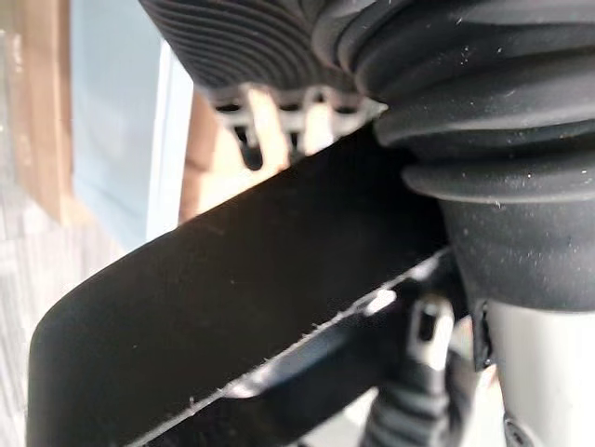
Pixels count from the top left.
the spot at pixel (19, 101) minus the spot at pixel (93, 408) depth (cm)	43
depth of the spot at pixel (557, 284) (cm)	6
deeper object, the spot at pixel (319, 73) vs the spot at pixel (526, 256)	spot at pixel (319, 73)
